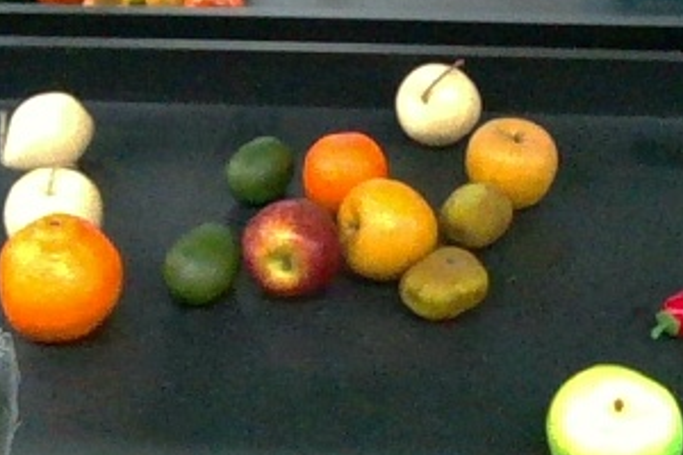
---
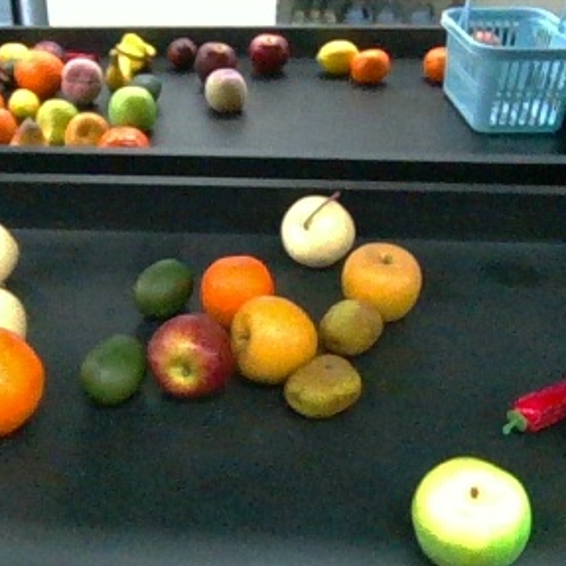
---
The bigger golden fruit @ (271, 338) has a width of 8.6cm.
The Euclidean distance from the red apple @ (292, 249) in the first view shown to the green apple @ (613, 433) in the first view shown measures 28.0cm.
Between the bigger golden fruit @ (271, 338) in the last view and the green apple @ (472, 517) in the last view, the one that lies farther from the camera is the bigger golden fruit.
